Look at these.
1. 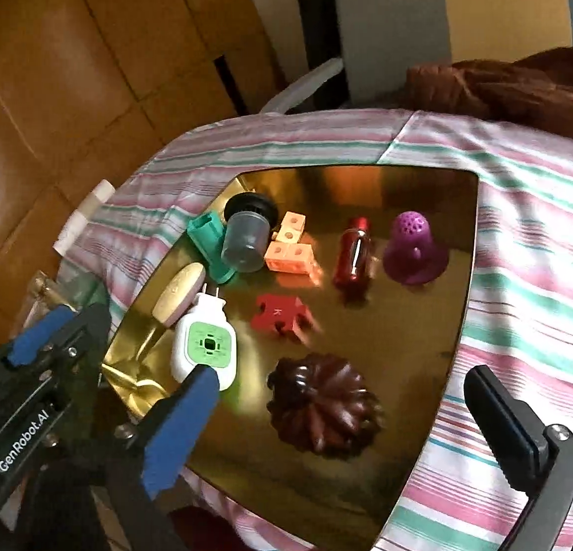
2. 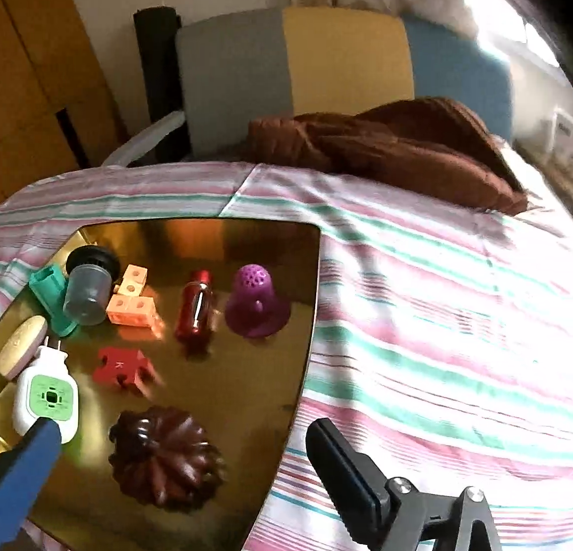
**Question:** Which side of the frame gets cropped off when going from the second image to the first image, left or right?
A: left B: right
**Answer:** B

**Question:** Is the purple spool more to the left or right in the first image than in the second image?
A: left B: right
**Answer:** B

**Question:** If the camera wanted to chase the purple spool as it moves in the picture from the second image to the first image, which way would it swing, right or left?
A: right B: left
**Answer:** A

